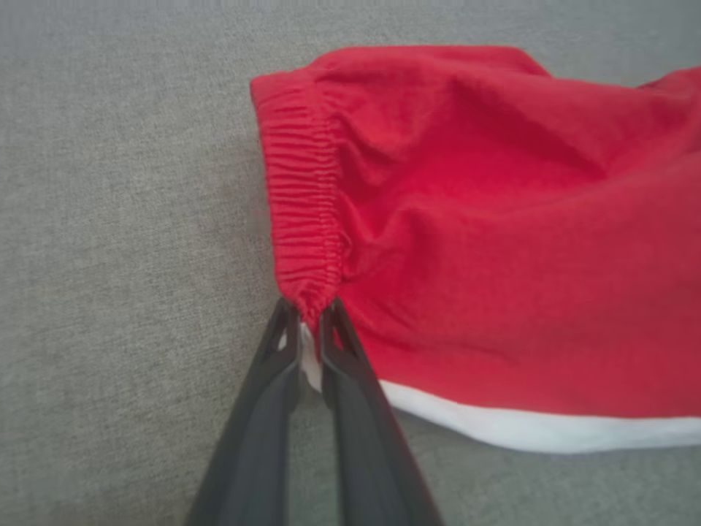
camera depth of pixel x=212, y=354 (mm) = 116
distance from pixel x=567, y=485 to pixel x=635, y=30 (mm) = 336
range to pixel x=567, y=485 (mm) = 124
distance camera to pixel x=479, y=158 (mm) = 138
